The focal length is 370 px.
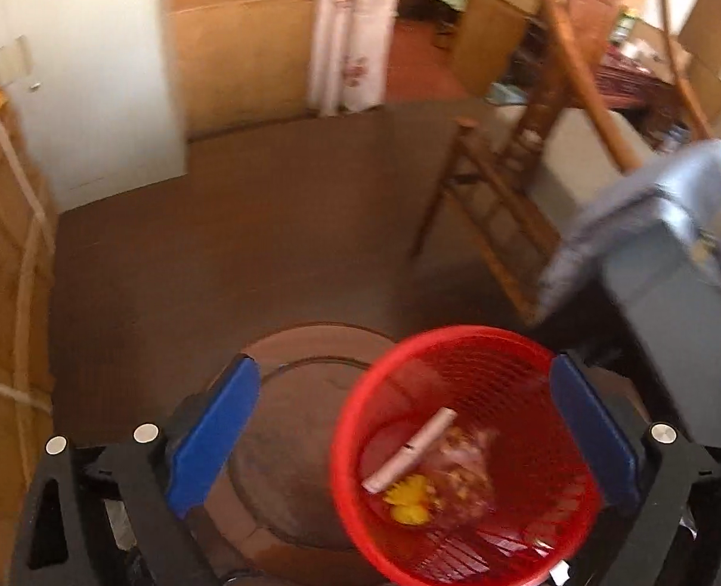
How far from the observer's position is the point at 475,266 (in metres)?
1.021

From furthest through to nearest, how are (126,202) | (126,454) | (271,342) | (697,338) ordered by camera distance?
(126,202)
(271,342)
(697,338)
(126,454)

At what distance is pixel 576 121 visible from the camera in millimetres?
594

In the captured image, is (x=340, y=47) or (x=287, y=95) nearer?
(x=340, y=47)

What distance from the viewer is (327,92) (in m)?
1.353

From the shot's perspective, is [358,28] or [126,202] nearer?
[126,202]

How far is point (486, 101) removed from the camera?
162.5 cm

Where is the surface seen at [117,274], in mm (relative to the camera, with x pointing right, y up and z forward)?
(-677, 31, 858)

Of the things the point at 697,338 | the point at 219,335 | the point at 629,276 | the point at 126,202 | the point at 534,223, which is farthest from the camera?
the point at 126,202

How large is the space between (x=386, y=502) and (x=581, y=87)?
1.839 feet

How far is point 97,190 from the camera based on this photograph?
0.937m

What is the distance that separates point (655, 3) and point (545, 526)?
2860 millimetres

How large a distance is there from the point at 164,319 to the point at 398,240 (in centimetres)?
67.9

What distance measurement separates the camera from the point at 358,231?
104.7 centimetres

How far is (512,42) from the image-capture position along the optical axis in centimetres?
143.3

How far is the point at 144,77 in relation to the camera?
2.351 ft

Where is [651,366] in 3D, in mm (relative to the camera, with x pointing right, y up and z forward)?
(190, -56, 185)

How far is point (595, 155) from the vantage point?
539mm

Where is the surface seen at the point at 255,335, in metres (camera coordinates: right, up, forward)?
(-0.250, -0.104, 0.847)

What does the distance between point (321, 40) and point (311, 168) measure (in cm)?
53.6

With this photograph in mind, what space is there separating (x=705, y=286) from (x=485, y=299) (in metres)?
0.849

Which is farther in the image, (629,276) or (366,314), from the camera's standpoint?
(366,314)

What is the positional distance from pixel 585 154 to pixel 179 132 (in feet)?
3.609
